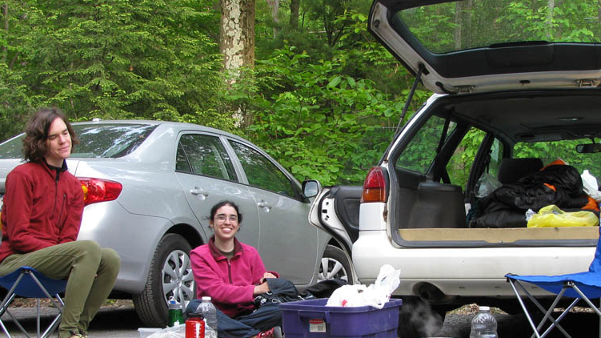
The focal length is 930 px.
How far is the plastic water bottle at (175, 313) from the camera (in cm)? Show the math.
Edges: (173, 296), (172, 326)
True size ≈ 20.8 cm
Size in pixels = √((173 − 172)² + (326 − 296)²) = 30 px
Depth = focal length × true size / size in pixels = 930 × 20.8 / 30 = 644.8 cm
